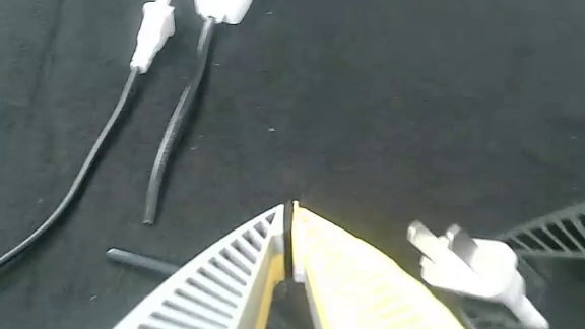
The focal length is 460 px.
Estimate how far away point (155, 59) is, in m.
0.273
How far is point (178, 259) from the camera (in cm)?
21.3
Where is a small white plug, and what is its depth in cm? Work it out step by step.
Position in the image: (156, 28)
Edges: (140, 28), (170, 35)
Size in pixels = sqrt((170 - 140)^2 + (35 - 28)^2) = 31 px
Real size ≈ 1.7 cm
Distance = focal length * real size / size in pixels = 460 * 1.7 / 31 = 25.2 cm
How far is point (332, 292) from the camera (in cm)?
9.1
